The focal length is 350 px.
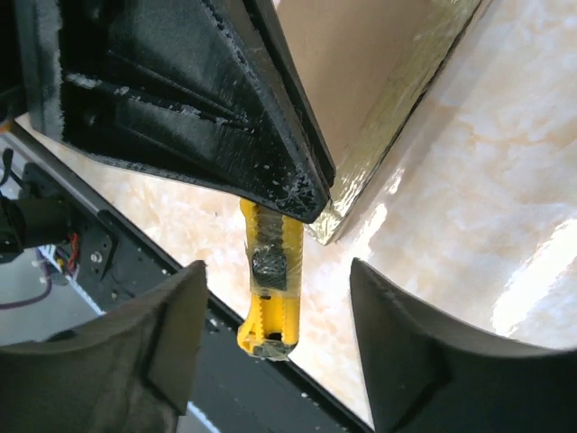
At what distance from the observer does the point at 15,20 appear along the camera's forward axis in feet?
0.253

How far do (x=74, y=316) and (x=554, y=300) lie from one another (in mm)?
556

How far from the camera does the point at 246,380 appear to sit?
0.368 m

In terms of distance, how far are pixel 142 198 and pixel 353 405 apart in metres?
0.312

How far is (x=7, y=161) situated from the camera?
499 mm

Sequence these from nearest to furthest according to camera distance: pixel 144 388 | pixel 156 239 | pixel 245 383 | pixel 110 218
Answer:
pixel 144 388
pixel 245 383
pixel 156 239
pixel 110 218

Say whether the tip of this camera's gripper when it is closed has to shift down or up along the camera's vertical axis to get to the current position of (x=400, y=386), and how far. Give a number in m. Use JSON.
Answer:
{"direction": "down", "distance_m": 0.020}

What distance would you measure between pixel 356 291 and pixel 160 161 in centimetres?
8.2

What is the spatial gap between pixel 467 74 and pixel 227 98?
21.7 cm

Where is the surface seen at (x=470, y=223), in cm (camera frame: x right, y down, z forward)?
(13.3, 0.3, 25.6)

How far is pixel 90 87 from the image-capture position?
0.286 ft

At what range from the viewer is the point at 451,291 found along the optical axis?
26.9 cm

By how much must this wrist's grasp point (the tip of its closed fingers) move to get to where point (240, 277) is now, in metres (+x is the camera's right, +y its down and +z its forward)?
(-0.045, 0.039, 0.210)

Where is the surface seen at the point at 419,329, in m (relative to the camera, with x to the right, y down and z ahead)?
(0.029, 0.025, 0.079)

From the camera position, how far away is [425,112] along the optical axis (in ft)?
0.851

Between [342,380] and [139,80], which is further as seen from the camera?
[342,380]

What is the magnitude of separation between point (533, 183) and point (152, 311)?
0.251m

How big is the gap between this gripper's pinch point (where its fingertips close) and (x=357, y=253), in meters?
0.162

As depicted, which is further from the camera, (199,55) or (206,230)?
(206,230)

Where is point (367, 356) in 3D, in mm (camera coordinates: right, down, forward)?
(26, 45, 116)

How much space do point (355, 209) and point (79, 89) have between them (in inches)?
9.18

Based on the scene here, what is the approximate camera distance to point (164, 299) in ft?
0.327

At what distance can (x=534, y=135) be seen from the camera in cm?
23.1

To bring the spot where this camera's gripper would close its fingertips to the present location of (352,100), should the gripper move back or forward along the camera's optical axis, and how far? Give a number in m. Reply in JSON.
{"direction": "forward", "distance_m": 0.101}

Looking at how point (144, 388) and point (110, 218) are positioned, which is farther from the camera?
point (110, 218)

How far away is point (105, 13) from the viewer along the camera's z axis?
8.3cm

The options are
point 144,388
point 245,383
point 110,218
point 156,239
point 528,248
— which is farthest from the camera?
point 110,218
